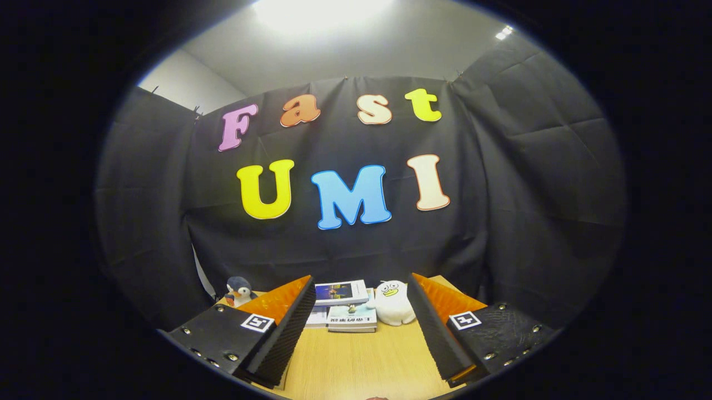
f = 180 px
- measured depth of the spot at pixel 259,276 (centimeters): 84.3
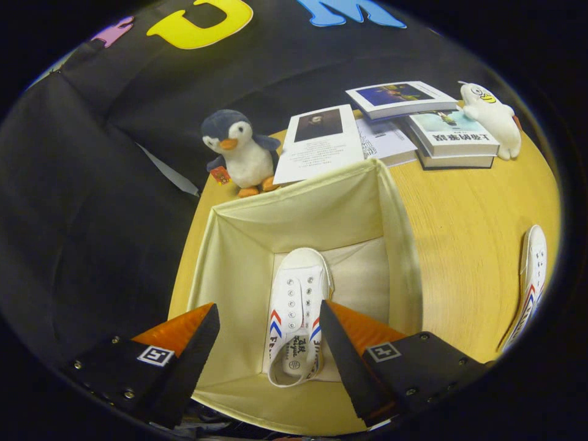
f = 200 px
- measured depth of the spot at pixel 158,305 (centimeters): 60.2
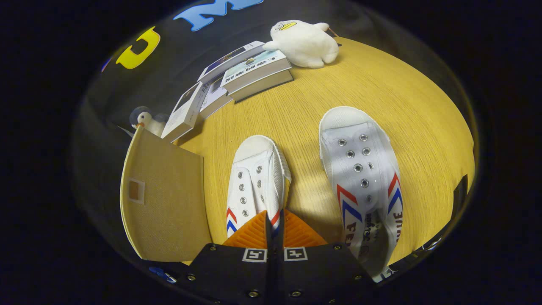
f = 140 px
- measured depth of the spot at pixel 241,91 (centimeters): 29.5
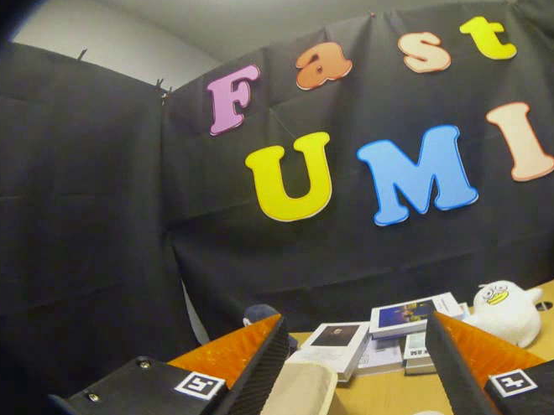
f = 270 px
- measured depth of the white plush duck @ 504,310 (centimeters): 37.7
